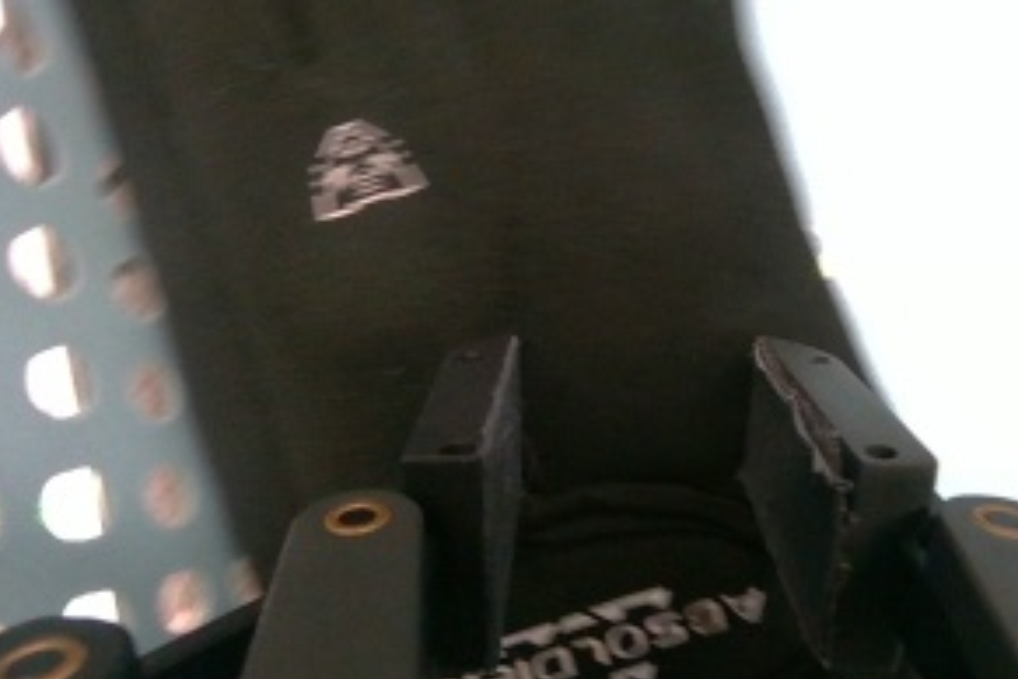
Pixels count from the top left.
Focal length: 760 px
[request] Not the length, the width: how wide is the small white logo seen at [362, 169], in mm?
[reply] Approx. 13 millimetres
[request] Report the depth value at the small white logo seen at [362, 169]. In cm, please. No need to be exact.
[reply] Approx. 10 centimetres
